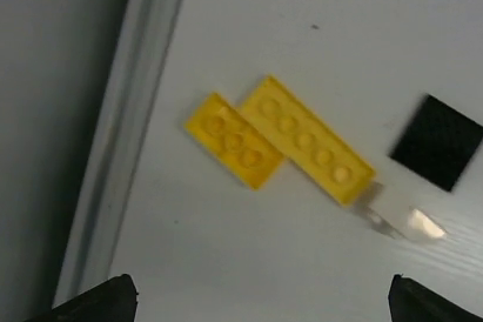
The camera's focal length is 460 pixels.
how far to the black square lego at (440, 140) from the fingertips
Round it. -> 8 in
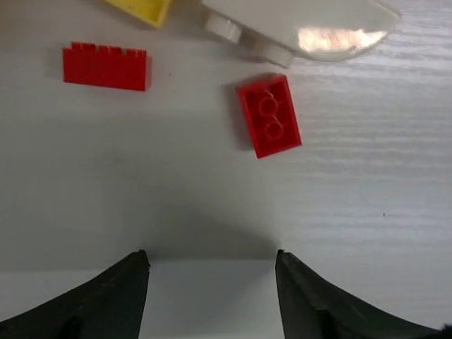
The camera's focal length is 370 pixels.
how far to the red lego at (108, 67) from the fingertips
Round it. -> 3 in
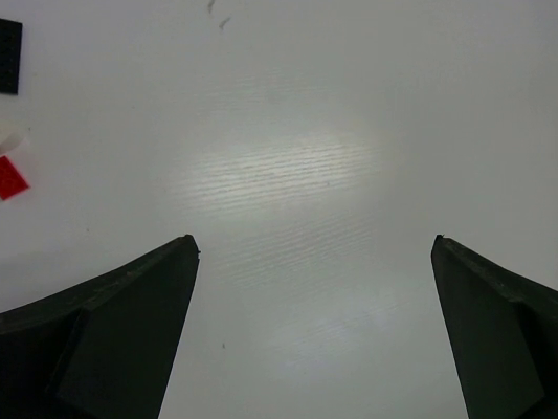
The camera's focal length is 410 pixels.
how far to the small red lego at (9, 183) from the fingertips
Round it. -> 9 in
